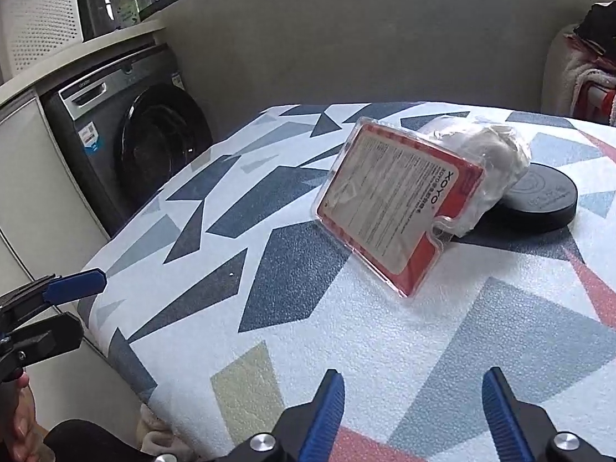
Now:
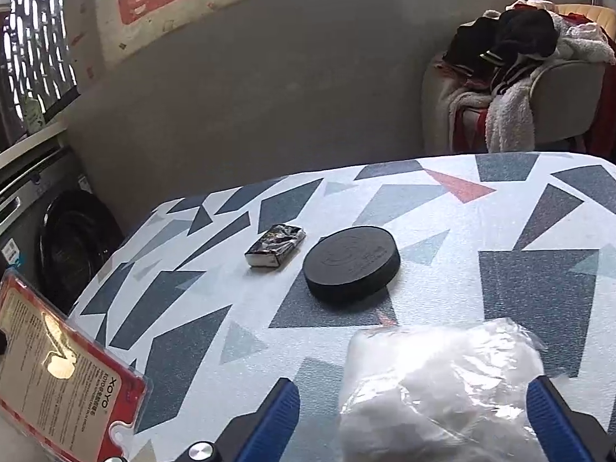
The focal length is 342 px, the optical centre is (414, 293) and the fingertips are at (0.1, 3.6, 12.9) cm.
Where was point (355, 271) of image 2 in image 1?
[540, 204]
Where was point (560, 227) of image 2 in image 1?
out of view
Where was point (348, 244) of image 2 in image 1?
[528, 177]
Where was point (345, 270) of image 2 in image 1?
[529, 200]
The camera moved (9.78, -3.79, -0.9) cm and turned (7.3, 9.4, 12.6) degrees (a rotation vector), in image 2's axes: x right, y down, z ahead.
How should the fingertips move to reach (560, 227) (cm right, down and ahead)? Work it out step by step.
Match in image 1: out of view, so can't triangulate
Depth by eye ≈ 32.7 cm
Right of the camera ≈ 15.2 cm
Down from the camera ≈ -6.8 cm
Offset = (right, down, depth) - fingertips = (15.2, -6.8, 32.7) - (0.1, 3.6, 12.9) = (15.1, -10.4, 19.8) cm
Is that point where the fingertips would close? no
